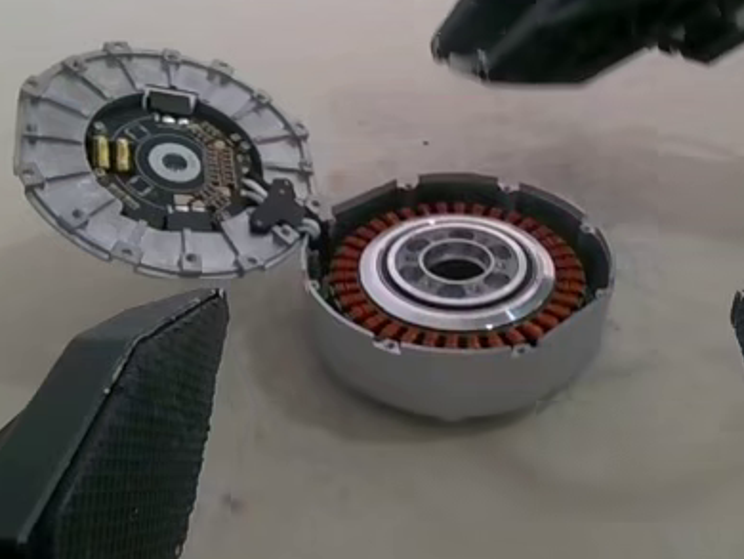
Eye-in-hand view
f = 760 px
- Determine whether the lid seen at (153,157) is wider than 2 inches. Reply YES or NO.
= YES
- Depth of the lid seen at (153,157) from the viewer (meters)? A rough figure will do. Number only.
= 0.23
